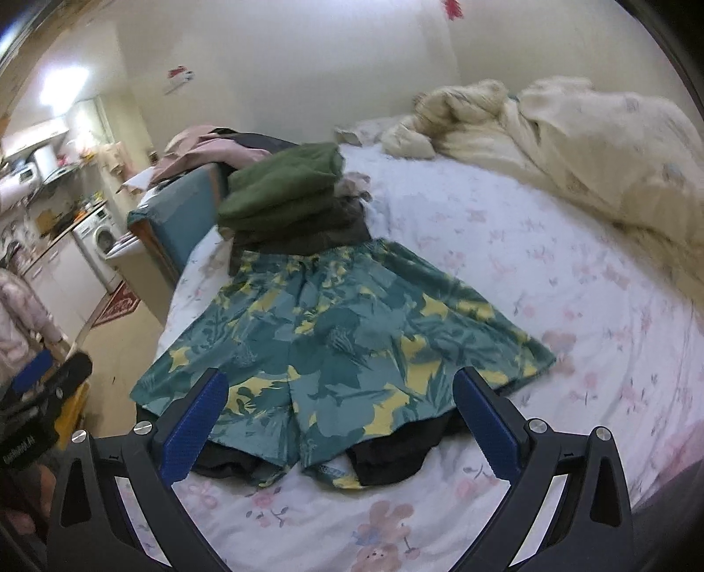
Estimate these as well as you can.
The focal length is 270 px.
Operator: Tell me how far into the scene the surface at 326,120 sits, measured from the camera.
A. 1.389 meters B. 0.647 meters
Robot: A.
Operator: Find which of the surface at 448,145 and the surface at 269,102 lies farther from the camera.
A. the surface at 269,102 B. the surface at 448,145
Robot: A.
Operator: Tell me if the surface at 266,126 is beyond 0.58 meters from the camera.
A. Yes B. No
Robot: A.
Operator: Pick the nearer of the surface at 534,209 and the surface at 540,374.
A. the surface at 540,374 B. the surface at 534,209
Robot: A.
Operator: Give the depth of the surface at 454,240 relative to the camera.
A. 0.250 meters B. 0.447 meters C. 0.802 meters
Robot: B.
Operator: What distance is there between the surface at 540,374 and the surface at 269,102?
A. 5.421 meters B. 3.055 meters C. 0.970 meters D. 1.721 meters
Robot: D.
Operator: Give me the direct distance from the surface at 326,120 to the surface at 266,126.
A. 0.190 meters B. 0.361 meters
Robot: B.
